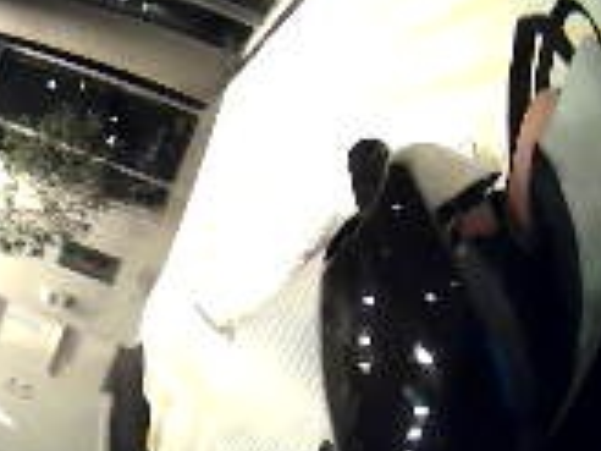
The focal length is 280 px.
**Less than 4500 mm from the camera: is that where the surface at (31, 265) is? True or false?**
true

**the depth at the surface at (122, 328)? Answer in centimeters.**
Approximately 291.5 cm.

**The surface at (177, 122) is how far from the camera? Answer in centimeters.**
The surface at (177, 122) sits about 292.7 cm away.

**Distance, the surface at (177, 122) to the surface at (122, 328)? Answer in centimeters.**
Straight line: 258.2 cm.

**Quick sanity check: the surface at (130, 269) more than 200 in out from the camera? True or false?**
false

